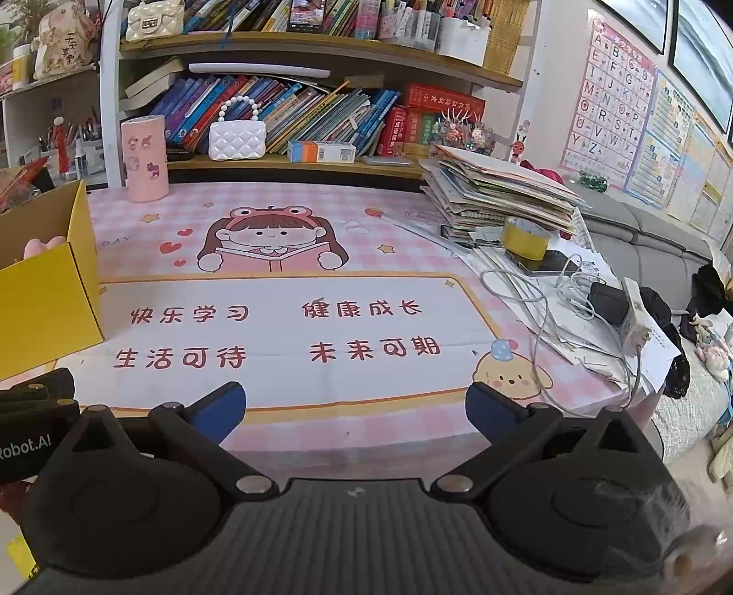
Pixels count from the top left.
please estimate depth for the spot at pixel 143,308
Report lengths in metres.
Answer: 0.339
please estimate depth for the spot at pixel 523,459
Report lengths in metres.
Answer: 0.063
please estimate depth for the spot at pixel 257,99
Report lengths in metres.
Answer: 0.647
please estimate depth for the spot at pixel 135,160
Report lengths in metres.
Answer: 0.500
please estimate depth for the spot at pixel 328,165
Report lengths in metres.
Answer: 0.714
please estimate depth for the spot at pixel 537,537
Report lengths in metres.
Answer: 0.039
